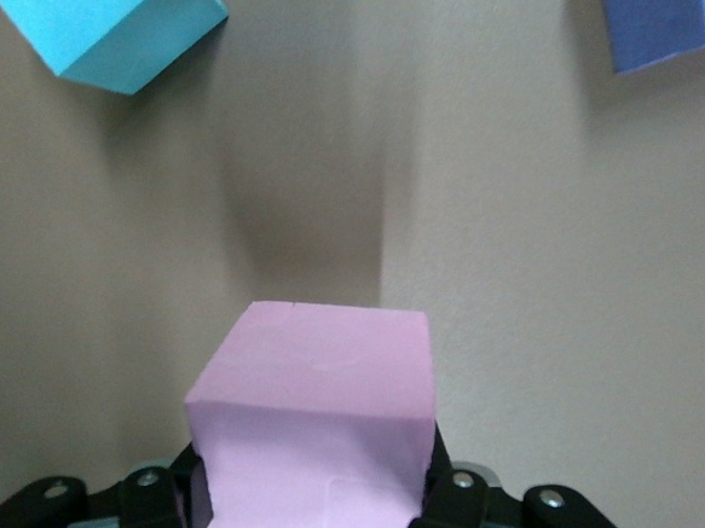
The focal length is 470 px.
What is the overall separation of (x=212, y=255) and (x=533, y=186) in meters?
0.165

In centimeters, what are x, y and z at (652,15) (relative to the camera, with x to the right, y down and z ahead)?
(11.7, -9.7, 18.2)

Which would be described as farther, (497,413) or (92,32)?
(497,413)

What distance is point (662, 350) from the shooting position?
246 millimetres

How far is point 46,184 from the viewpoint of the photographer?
0.236 m

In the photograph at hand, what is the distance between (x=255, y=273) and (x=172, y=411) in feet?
0.313

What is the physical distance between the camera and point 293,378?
12.6cm

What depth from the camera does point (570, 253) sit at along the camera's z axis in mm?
236

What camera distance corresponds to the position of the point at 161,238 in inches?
9.46

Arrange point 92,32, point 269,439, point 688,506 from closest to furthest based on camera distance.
point 269,439
point 92,32
point 688,506

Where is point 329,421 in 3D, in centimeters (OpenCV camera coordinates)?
(-0.6, 3.9, 11.4)

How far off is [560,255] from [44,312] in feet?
0.898

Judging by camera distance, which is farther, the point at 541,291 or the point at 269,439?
the point at 541,291

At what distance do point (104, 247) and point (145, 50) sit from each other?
0.336 feet

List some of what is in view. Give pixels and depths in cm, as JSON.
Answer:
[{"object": "smooth matte pink block", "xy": [315, 441], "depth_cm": 11.6}]

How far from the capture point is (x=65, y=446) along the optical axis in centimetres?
26.9

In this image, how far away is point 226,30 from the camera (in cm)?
21.8

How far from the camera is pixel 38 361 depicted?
257mm
